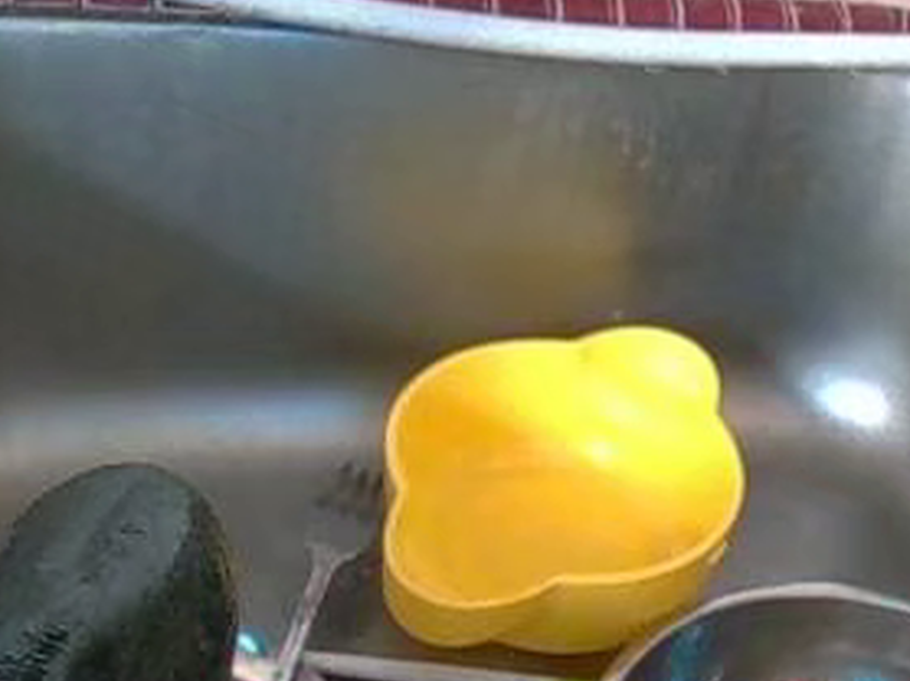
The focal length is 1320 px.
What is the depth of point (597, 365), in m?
0.429
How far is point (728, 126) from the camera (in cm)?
41.0
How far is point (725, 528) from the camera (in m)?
0.378
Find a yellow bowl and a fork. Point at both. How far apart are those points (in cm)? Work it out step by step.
Yellow bowl: at (561, 469), depth ≈ 42.2 cm
Fork: at (345, 515), depth ≈ 42.0 cm
Difference in the image plane ≈ 7.0 cm
Depth difference = 42.2 − 42.0 = 0.2 cm
Distance = √(difference in the image plane² + depth difference²) = √(7.0² + 0.2²) = 7.0 cm
